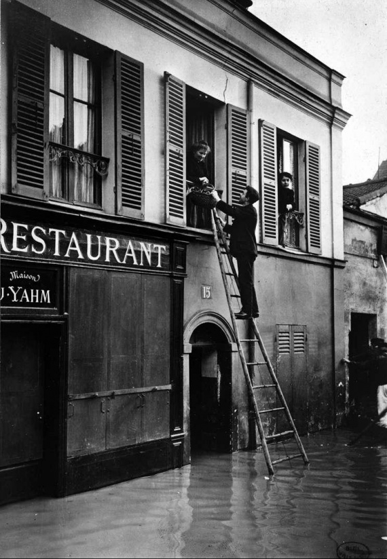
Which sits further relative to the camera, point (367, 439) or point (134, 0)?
point (367, 439)

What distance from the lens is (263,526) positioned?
6.16 m

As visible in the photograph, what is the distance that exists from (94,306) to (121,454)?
6.62 ft

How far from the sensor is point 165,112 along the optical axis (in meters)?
8.83

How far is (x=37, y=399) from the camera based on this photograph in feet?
23.5

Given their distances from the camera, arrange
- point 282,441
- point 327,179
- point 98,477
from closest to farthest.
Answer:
point 98,477 → point 282,441 → point 327,179

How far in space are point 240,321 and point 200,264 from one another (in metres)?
1.36

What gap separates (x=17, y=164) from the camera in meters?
6.88

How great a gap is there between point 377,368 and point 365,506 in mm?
5516

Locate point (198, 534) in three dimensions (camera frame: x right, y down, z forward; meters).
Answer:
(0.05, 2.56, 5.87)

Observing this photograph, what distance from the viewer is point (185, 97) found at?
9133mm

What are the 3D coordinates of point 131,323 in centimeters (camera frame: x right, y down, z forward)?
(-85, 60, 808)

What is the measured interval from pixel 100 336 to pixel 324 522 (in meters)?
3.48

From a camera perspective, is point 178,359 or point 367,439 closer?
point 178,359

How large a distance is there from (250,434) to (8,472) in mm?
4560

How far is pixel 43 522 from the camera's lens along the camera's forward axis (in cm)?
614

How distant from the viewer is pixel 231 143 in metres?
10.1

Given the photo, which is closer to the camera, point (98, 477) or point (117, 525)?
point (117, 525)

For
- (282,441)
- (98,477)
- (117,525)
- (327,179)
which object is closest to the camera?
(117,525)

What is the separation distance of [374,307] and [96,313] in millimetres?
8402

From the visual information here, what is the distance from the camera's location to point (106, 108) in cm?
815

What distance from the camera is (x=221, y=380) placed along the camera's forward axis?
9.95 m

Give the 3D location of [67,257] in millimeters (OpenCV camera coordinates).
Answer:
(-1554, -272, 7242)
